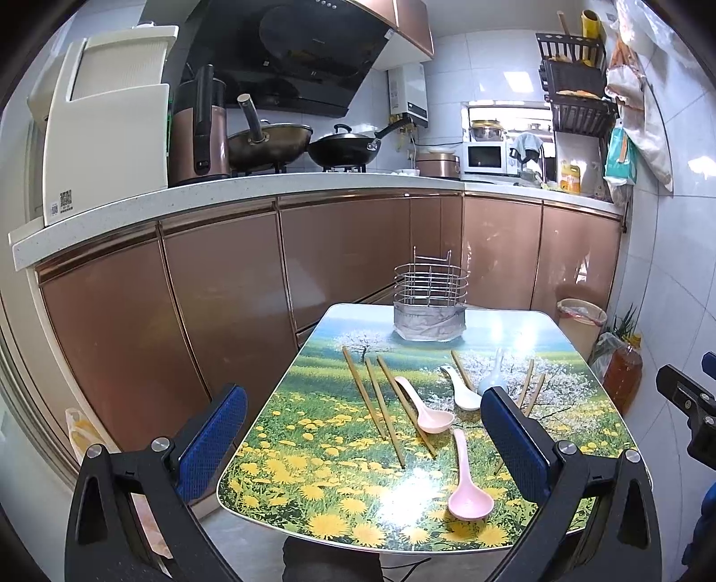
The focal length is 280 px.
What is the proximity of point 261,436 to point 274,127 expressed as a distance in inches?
28.54

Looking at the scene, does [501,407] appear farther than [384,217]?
No

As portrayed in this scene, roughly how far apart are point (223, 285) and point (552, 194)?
1379 millimetres

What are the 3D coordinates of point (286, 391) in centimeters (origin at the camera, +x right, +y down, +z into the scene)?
(-12.2, 13.8, 41.7)

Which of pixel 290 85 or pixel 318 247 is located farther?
pixel 290 85

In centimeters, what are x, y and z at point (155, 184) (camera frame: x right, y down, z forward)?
(-34.4, -20.0, 33.0)

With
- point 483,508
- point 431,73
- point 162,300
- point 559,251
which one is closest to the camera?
point 483,508

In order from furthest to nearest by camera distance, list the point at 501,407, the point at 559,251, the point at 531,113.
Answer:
1. the point at 531,113
2. the point at 559,251
3. the point at 501,407

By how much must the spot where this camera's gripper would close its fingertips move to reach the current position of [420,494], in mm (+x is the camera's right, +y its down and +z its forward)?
(63, 171, 115)

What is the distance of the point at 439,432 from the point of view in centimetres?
30.8

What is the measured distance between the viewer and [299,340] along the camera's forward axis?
2.208 feet

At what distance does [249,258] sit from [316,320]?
26.0 centimetres

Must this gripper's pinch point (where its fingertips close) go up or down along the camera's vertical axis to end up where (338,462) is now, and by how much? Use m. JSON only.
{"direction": "down", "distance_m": 0.154}

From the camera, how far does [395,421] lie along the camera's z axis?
0.35m

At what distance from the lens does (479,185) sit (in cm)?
124.9

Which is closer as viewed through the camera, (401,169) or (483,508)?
(483,508)

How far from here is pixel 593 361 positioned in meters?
0.94

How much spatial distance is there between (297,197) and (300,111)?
0.81 m

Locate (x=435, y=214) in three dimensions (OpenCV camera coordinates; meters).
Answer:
(0.308, -0.387, 1.106)

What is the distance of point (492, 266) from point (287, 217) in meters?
1.18

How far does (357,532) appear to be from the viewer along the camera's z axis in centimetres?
20.7

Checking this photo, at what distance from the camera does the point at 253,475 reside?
266 millimetres

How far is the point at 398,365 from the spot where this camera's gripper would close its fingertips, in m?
0.36

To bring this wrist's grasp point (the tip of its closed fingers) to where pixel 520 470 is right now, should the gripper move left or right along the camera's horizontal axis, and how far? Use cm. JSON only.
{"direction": "right", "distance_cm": 5.4}

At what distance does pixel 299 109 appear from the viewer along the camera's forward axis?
1007 millimetres

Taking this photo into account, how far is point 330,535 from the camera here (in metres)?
0.20

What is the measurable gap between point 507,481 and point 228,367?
53.9cm
